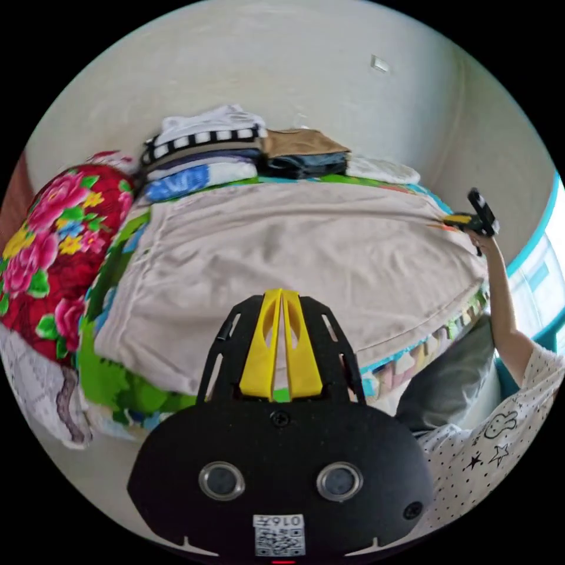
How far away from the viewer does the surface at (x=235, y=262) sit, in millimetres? I'd say 307 millimetres.
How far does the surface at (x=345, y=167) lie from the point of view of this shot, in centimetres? The surface at (x=345, y=167) sits about 62.3 centimetres away.
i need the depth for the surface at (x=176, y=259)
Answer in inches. Looks like 12.7 inches.
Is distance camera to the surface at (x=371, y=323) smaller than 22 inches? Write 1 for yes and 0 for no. 1
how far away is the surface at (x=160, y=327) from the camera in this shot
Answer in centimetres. It's 23.9 centimetres away.
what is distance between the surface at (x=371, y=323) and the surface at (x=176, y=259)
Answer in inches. The distance is about 16.3 inches.
